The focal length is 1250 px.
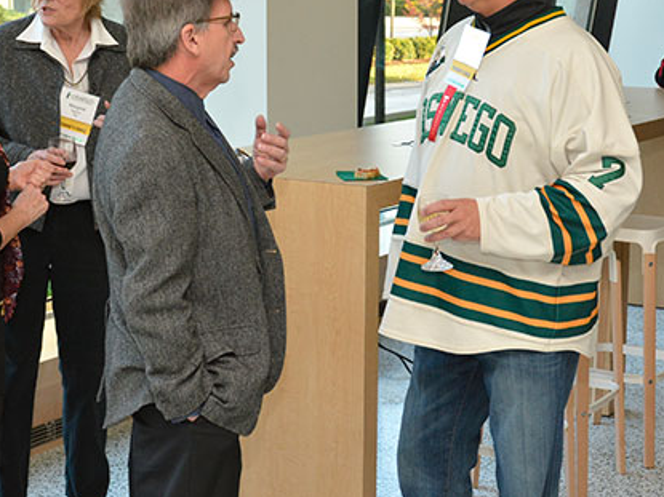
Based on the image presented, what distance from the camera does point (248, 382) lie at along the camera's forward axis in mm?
2129

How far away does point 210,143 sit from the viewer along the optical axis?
7.01ft

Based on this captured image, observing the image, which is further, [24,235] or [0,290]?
[24,235]

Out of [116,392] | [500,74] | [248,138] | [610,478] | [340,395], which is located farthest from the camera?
[248,138]

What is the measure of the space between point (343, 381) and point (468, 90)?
3.14 feet

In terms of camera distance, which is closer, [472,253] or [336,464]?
[472,253]

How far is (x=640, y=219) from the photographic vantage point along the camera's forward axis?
4193mm

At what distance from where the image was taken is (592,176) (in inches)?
99.8

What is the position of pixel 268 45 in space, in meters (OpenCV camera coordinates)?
(-0.27, -0.84, 5.16)

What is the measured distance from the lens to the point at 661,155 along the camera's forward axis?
20.2 ft

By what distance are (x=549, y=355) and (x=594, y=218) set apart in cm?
33

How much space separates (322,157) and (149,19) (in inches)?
60.4

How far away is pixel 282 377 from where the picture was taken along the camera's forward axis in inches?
132

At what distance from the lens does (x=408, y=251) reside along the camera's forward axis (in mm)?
2757

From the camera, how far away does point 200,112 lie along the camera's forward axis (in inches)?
85.8

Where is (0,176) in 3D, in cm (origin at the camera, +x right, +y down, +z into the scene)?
(-73, -16, 277)

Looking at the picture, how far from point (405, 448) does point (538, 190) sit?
729mm

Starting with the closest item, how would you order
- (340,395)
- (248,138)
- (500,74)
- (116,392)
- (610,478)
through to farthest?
1. (116,392)
2. (500,74)
3. (340,395)
4. (610,478)
5. (248,138)

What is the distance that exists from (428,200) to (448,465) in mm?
639

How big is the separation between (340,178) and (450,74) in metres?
0.64

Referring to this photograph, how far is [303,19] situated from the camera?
17.5ft

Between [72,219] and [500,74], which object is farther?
[72,219]

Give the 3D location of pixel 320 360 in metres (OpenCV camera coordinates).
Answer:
(-0.03, 0.29, 3.28)
